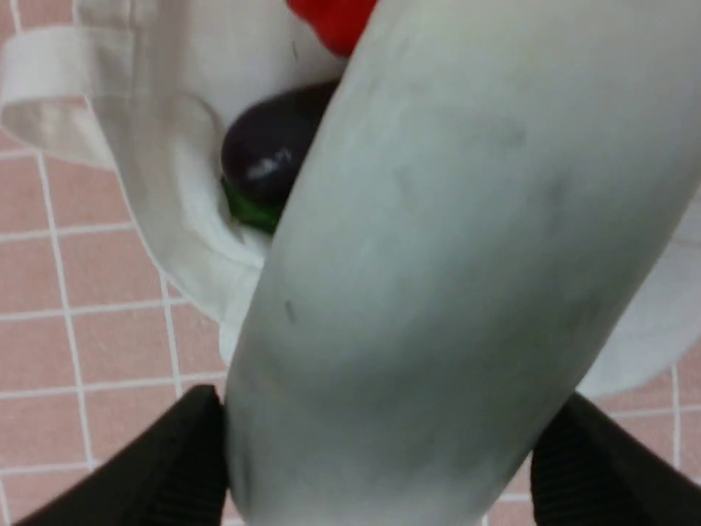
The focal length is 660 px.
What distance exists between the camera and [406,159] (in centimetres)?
8.1

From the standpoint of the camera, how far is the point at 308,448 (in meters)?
0.095

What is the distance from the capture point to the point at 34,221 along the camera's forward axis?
12.24 inches

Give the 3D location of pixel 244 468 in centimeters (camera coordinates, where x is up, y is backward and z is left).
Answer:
(-3.3, -10.5, 1.7)

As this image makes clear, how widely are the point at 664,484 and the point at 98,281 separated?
11.12 inches

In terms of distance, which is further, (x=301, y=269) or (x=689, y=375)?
(x=689, y=375)

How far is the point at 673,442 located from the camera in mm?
322

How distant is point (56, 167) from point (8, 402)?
116 mm

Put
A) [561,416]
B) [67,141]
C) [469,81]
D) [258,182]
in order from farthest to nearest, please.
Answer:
1. [67,141]
2. [258,182]
3. [561,416]
4. [469,81]

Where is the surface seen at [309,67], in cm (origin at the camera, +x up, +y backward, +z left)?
(7.8, -26.6, 1.6)

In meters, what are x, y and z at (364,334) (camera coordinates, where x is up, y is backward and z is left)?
(-0.009, -0.086, -0.002)

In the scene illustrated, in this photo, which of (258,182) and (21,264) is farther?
(21,264)

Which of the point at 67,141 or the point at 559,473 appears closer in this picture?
the point at 559,473

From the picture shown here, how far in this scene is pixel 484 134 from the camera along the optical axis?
7.8 centimetres

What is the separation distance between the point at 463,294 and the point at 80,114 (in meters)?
0.267

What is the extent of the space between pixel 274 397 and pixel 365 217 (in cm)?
3.1

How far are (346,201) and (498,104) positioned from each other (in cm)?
2.2

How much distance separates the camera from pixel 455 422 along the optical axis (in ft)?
0.303

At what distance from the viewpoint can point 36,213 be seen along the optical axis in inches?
12.22

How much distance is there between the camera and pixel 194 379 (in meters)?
0.321

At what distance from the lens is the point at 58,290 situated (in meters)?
0.316

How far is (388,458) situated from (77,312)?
0.856 feet

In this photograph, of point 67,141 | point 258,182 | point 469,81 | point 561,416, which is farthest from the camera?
point 67,141
